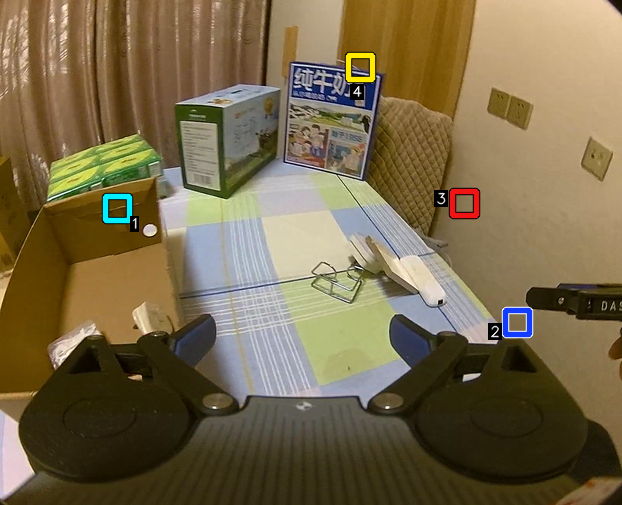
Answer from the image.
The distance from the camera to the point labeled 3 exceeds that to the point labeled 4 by 28 centimeters.
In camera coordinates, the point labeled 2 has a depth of 79 centimeters.
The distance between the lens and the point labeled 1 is 39 centimeters.
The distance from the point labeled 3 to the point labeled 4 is 61 centimeters.
